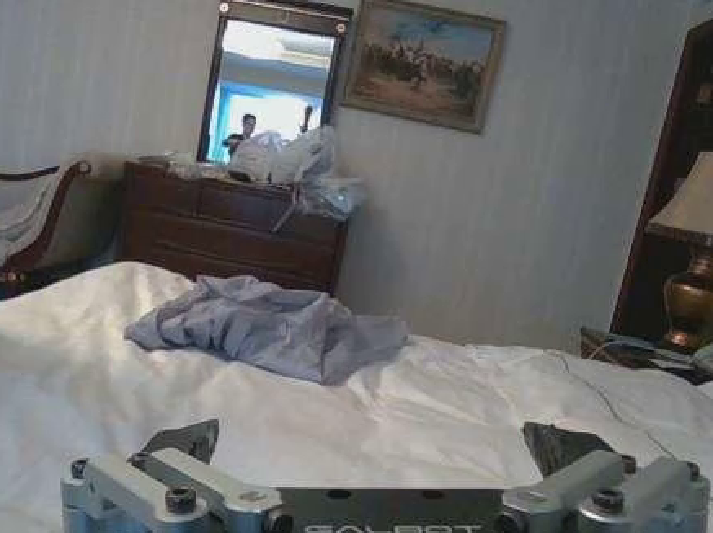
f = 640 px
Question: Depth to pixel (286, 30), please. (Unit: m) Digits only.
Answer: 3.55

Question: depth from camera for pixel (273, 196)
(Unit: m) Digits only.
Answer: 3.18

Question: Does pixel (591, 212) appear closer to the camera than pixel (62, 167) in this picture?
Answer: No.

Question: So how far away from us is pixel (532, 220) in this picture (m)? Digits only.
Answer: 3.65

